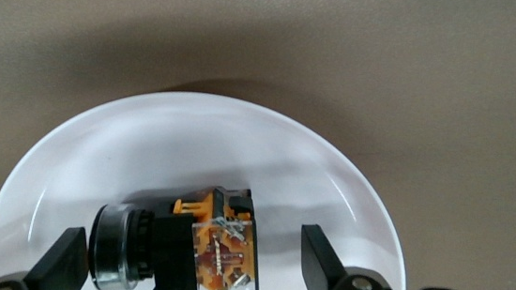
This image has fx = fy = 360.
From fingertips to the orange switch @ (188, 244), what's the distance?

2.1 cm

